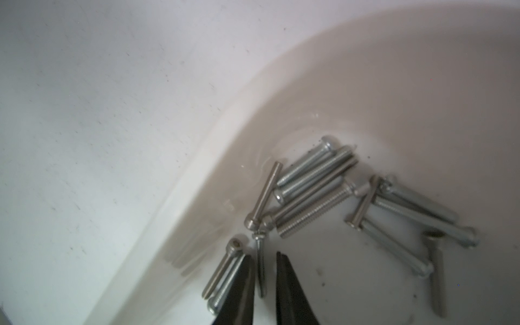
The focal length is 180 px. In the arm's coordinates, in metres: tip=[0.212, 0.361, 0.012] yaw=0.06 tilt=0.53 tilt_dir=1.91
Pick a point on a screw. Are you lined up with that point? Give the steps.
Screw: pixel (233, 247)
Where the gripper would land: (261, 264)
Error right in the picture ≈ -0.015 m
Error up in the picture ≈ 0.008 m
Picture right, in the arm's axes = (cos(yaw), sin(yaw)) = (cos(0.06), sin(0.06)) = (0.998, 0.060)
Picture up, in the arm's axes = (-sin(yaw), cos(yaw)) = (-0.060, 0.998)
Move = error right * picture right + error up * picture up = -0.015 * (0.998, 0.060) + 0.008 * (-0.060, 0.998) = (-0.015, 0.007) m
Goal = tip + move = (0.212, 0.361) + (-0.015, 0.007) = (0.197, 0.368) m
Length of the move = sqrt((-0.015)^2 + 0.007^2) = 0.017 m
Lined up (within 0.02 m)? 0.017 < 0.02, so yes
